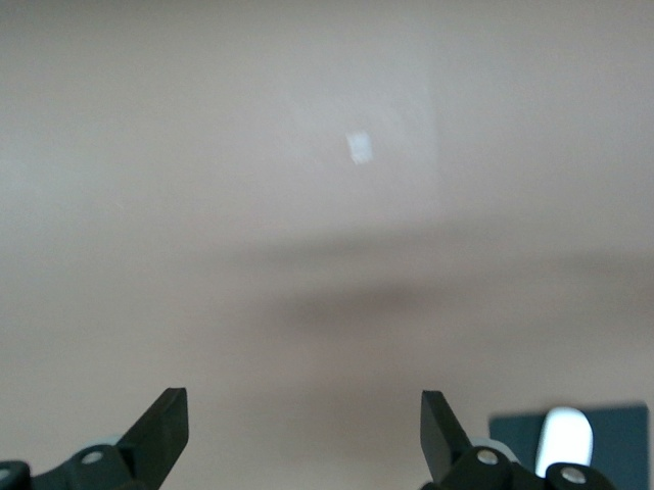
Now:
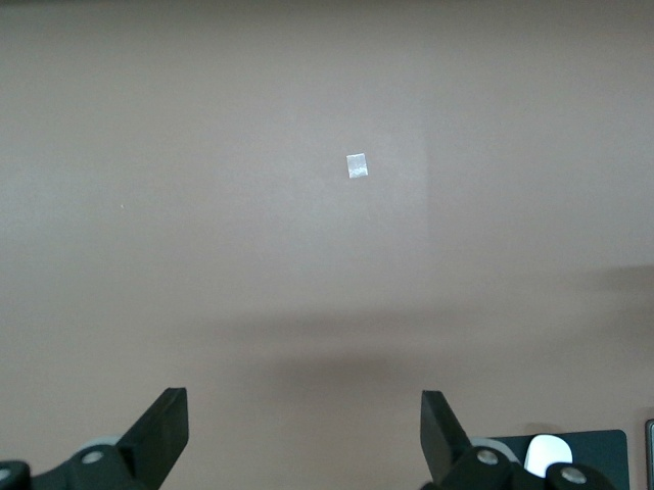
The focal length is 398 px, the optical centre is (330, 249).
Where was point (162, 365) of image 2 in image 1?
[181, 361]
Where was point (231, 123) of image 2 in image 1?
[222, 111]
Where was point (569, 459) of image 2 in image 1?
[587, 438]
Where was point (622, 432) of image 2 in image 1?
[646, 406]
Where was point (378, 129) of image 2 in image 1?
[382, 106]
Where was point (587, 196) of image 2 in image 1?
[617, 166]
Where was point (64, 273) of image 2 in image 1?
[75, 277]
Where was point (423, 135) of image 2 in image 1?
[432, 109]
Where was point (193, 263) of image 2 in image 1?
[200, 261]
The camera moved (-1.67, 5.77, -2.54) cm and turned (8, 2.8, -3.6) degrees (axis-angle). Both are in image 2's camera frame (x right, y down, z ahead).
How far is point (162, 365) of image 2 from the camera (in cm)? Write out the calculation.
Same point in image 1: (181, 361)
Lens distortion: small
Corrected for the turn = (181, 361) rotated by (-8, -2.8, 3.6) degrees = (141, 416)
Parallax in y = 416 - 365 = 51 px
Pixels from centre = 416 - 249 = 167 px
Depth = (focal length * move down - pixels from centre * move ahead) / parallax = (398 * 5.77 - 167 * (-2.54)) / 51 = (2296.46 - (-424.18)) / 51 = 2720.64 / 51 = 53.3 cm
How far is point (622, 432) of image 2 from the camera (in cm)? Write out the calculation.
Same point in image 1: (646, 406)
Lens distortion: small
Corrected for the turn = (646, 406) rotated by (-8, -2.8, 3.6) degrees = (624, 487)
Parallax in y = 487 - 432 = 55 px
Pixels from centre = 487 - 249 = 238 px
Depth = (focal length * move down - pixels from centre * move ahead) / parallax = (398 * 5.77 - 238 * (-2.54)) / 55 = (2296.46 - (-604.52)) / 55 = 2900.98 / 55 = 52.7 cm
